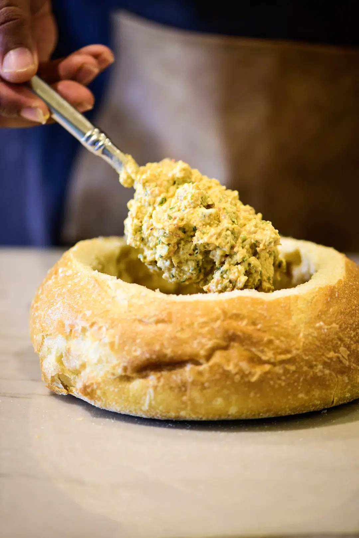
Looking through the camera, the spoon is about 0.48m away.
